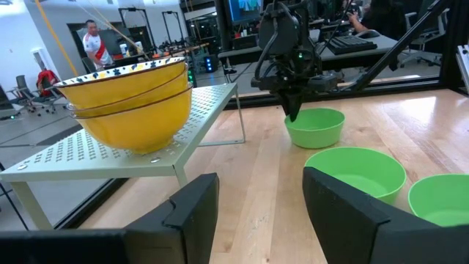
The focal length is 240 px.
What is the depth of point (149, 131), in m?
0.22
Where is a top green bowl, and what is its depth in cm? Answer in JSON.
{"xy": [438, 193], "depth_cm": 26.5}
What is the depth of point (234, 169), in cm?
44.7
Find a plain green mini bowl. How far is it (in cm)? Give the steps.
Location: (321, 136)
Opposite edges: (288, 131), (342, 125)
Span in pixels = √((342 - 288)² + (131 - 125)²) = 54 px
Real span ≈ 10.0 cm
Depth = focal length × real span / span in pixels = 240 × 10.0 / 54 = 44.4 cm
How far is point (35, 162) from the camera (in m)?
0.28
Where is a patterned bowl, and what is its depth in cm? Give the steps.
Location: (93, 90)
Opposite edges: (65, 96), (184, 70)
Span in pixels = √((184 - 65)² + (96 - 70)²) = 122 px
Real span ≈ 10.0 cm
Depth = focal length × real span / span in pixels = 240 × 10.0 / 122 = 19.7 cm
